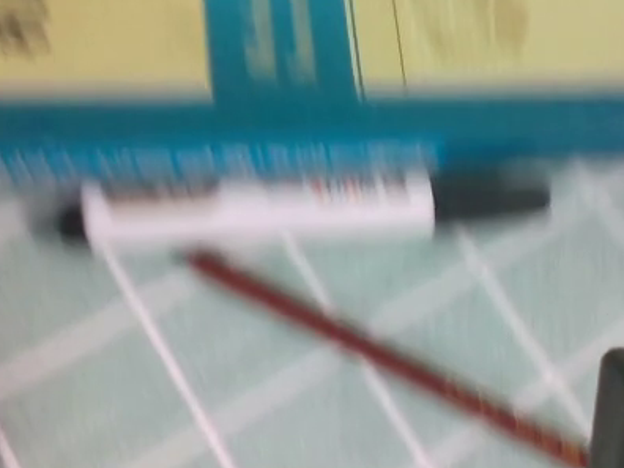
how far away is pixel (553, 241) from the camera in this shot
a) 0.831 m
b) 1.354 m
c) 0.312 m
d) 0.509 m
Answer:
c) 0.312 m
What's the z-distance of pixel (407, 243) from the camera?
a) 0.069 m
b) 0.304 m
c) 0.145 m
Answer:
b) 0.304 m
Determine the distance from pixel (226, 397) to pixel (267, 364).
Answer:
0.015 m
